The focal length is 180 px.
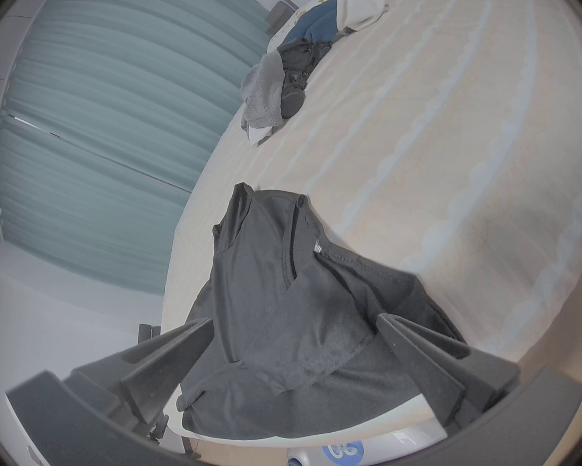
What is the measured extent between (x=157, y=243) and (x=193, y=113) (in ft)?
4.582

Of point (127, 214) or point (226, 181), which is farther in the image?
point (127, 214)

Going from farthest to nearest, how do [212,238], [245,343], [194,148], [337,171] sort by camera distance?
[194,148] → [212,238] → [245,343] → [337,171]

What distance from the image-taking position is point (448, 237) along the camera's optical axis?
9.6 centimetres

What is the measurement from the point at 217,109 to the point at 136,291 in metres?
2.500

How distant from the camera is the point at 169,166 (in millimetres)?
1307

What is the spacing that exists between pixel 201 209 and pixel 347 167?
690 mm

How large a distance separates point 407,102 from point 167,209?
6.299 feet

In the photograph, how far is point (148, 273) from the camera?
6.273ft

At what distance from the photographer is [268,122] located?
1.072 ft

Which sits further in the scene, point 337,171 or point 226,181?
point 226,181

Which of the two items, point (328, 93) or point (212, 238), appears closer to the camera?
point (328, 93)

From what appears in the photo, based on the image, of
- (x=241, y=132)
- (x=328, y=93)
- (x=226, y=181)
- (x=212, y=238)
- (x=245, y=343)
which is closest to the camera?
(x=245, y=343)

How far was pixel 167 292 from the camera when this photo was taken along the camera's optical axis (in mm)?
879

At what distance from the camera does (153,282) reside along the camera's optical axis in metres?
2.025

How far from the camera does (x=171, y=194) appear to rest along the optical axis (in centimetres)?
145.9

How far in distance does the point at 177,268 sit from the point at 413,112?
1.004 metres

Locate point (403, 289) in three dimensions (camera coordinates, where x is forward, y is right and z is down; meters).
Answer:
(0.109, 0.078, 0.039)

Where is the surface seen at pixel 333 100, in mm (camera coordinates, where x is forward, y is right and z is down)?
(243, 68, -211)

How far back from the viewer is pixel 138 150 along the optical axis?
1116 millimetres

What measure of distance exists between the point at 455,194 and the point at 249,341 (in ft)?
0.875

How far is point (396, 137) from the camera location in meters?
0.146

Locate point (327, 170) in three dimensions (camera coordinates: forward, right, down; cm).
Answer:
(20.8, 4.4, -7.5)
